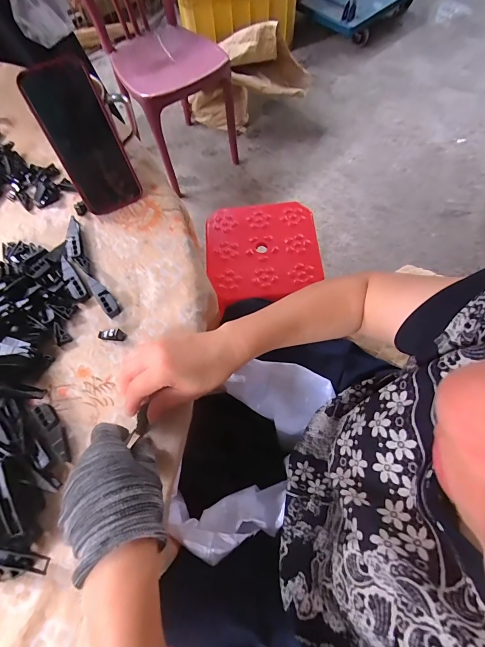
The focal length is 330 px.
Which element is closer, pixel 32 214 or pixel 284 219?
pixel 32 214

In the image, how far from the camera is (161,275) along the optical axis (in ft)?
1.354

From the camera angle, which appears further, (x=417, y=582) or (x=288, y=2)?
(x=288, y=2)

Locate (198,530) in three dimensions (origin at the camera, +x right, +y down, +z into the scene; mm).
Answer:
(-57, 267, 426)

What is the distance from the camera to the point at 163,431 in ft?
1.109

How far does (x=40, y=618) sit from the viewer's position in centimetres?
28.1

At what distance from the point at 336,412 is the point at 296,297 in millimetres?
184

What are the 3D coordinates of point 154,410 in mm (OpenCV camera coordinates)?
(-89, 88, 334)

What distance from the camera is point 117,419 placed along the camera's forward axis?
1.141ft

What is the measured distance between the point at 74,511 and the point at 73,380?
158mm

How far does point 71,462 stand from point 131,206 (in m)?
0.321

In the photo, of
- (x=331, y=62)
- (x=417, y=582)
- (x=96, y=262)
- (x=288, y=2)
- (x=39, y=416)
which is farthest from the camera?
(x=331, y=62)

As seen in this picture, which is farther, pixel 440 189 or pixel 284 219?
pixel 440 189

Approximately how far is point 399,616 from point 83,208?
516 millimetres

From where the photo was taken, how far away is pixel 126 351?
37.4cm

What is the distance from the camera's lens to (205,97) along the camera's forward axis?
1290 millimetres

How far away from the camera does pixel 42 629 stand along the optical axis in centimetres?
28.0

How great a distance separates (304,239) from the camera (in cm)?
79.0

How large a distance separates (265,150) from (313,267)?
89.2 centimetres

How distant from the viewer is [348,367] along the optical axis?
1.785 feet

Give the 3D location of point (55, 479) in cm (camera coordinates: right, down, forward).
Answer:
(-18.2, 15.2, 32.0)

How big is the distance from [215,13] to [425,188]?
1.060 meters

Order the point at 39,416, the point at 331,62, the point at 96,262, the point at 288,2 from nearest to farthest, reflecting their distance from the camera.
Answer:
the point at 39,416, the point at 96,262, the point at 288,2, the point at 331,62
